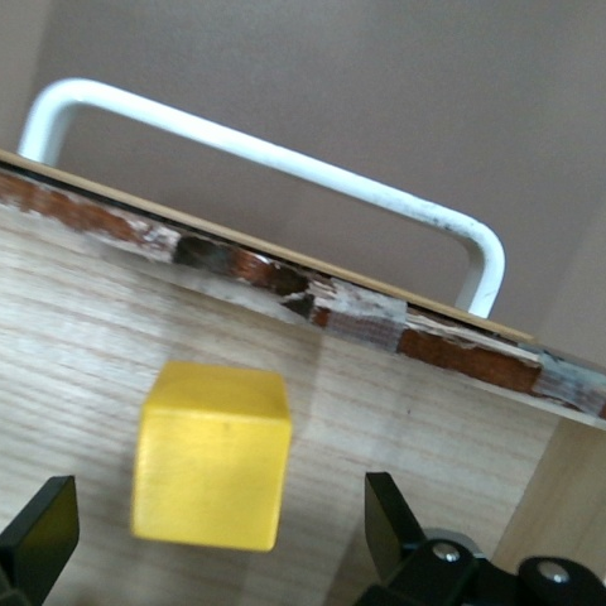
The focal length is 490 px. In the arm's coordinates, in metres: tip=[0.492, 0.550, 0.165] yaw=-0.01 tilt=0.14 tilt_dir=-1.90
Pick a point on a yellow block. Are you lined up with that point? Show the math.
Yellow block: at (211, 456)
Spot straight below the gripper: (222, 482)
Error right in the image ≈ -0.002 m
Error up in the image ≈ 0.014 m
Image right, in the arm's axes = (cos(yaw), sin(yaw)) = (cos(-0.01), sin(-0.01)) = (1.000, -0.010)
Image up, in the arm's axes = (-sin(yaw), cos(yaw)) = (0.010, 1.000)
Move = error right × image right + error up × image up = -0.002 × (1.000, -0.010) + 0.014 × (0.010, 1.000) = (-0.002, 0.014) m
New position = tip + move = (0.492, 0.550) + (-0.002, 0.014) = (0.490, 0.564) m
Length of the move = √((-0.002)² + 0.014²) = 0.014 m
Lined up (within 0.02 m)? 0.014 < 0.02, so yes
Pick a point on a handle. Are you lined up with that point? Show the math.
Handle: at (264, 157)
Spot straight below the gripper: (222, 482)
Error right in the image ≈ 0.014 m
Error up in the image ≈ 0.106 m
Image right, in the arm's axes = (cos(yaw), sin(yaw)) = (cos(-0.01), sin(-0.01)) = (1.000, -0.010)
Image up, in the arm's axes = (-sin(yaw), cos(yaw)) = (0.010, 1.000)
Move = error right × image right + error up × image up = 0.014 × (1.000, -0.010) + 0.106 × (0.010, 1.000) = (0.015, 0.106) m
New position = tip + move = (0.492, 0.550) + (0.015, 0.106) = (0.507, 0.656) m
Length of the move = √(0.015² + 0.106²) = 0.107 m
Lined up (within 0.02 m)? 0.107 ≥ 0.02, so no
